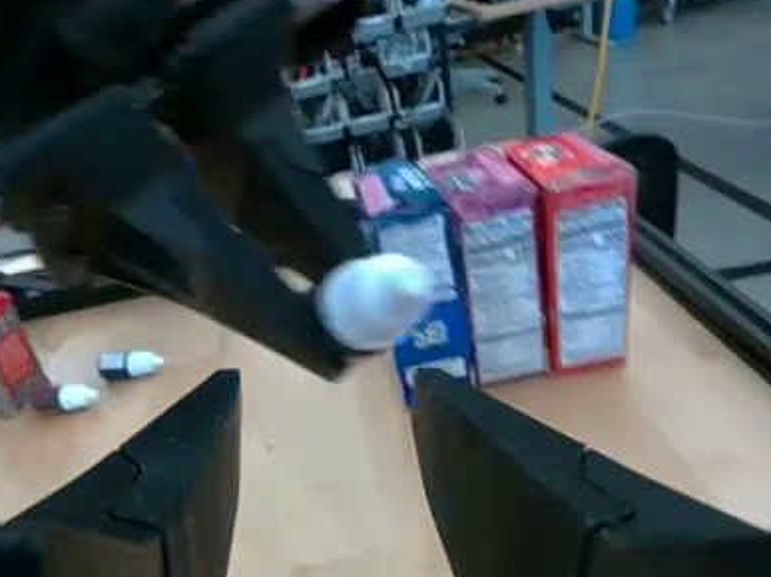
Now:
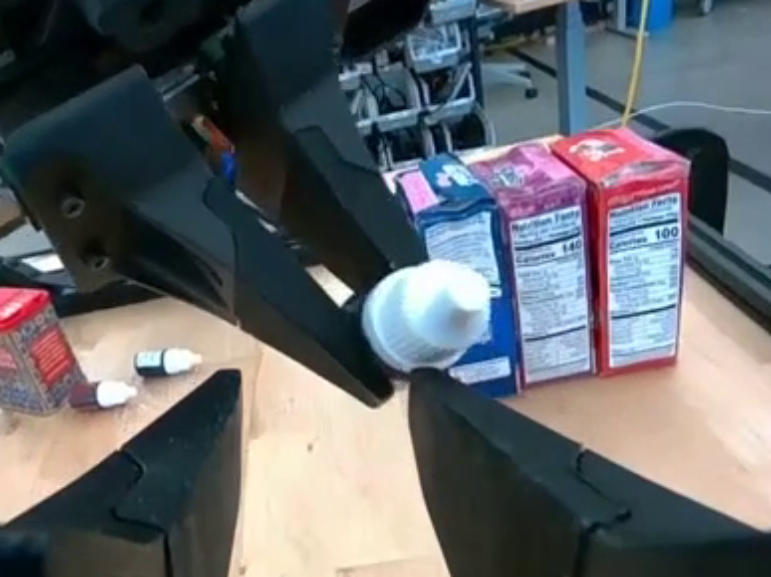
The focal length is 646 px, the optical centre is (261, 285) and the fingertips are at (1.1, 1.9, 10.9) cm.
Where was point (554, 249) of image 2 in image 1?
[506, 252]
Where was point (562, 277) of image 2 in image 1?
[514, 278]
